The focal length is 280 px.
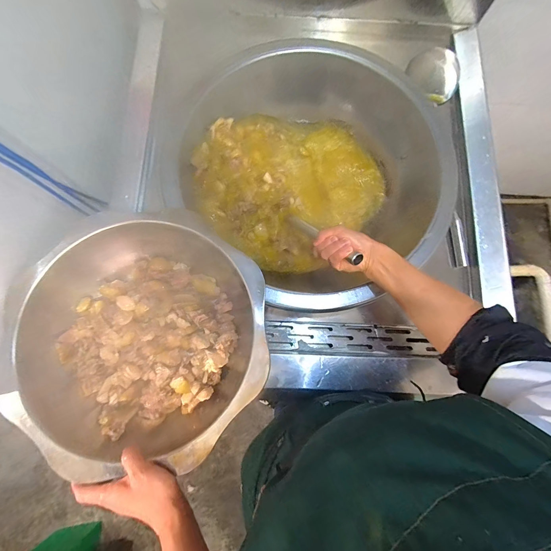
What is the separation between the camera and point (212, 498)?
1286mm

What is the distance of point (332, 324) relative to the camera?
0.579 metres

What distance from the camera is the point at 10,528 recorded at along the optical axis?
1257 mm

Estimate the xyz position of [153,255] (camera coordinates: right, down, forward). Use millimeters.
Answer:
(-241, -39, 557)

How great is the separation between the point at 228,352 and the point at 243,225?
0.273 meters

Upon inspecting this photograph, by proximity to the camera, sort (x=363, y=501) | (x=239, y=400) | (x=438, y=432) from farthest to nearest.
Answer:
(x=239, y=400)
(x=438, y=432)
(x=363, y=501)

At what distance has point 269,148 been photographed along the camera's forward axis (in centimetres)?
67.8

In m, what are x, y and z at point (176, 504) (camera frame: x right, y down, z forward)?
(-0.125, 0.288, 0.355)

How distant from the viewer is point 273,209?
63.1 centimetres

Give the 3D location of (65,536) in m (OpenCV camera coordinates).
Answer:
(-0.786, 0.978, 1.062)

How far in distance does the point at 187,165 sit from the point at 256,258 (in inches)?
9.41

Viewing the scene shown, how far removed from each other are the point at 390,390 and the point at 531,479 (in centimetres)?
34.3

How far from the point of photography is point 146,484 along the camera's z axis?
35.2 centimetres

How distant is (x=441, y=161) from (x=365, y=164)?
0.177m

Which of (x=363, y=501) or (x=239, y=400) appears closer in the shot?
(x=363, y=501)

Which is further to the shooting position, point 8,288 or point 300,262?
point 300,262

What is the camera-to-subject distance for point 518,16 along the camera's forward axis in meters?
1.113

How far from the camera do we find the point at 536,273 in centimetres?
132.3

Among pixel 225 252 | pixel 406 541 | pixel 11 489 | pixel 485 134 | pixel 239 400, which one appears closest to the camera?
pixel 406 541

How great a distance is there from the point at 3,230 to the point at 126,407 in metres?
0.324

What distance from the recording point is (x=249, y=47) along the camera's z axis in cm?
72.2

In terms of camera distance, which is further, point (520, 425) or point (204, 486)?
point (204, 486)

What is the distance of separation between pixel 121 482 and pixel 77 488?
6.4cm
